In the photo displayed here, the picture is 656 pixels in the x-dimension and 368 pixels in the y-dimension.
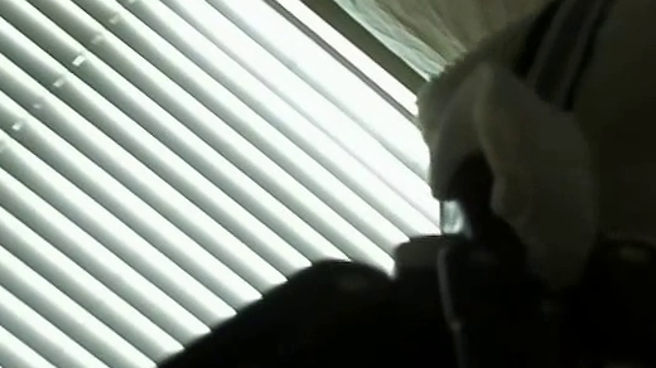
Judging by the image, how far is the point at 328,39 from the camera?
1326mm

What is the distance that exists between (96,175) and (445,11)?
1.740 ft

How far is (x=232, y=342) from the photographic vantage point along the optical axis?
0.109 metres

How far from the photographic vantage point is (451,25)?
104.1 cm

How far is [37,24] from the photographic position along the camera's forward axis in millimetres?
1247

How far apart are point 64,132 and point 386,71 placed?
0.456 metres

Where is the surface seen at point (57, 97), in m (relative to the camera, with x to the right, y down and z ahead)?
(-0.365, -0.118, 1.249)

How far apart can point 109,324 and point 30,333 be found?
9.8cm

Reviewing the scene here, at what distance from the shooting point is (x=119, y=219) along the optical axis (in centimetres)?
126.1

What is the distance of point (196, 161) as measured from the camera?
1287mm

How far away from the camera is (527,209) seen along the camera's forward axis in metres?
0.141

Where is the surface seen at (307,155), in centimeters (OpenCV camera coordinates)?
(-2.9, -4.2, 132.0)

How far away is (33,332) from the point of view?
1232mm

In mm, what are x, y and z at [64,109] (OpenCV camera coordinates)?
(-354, -103, 1250)

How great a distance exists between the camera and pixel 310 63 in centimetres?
133.0
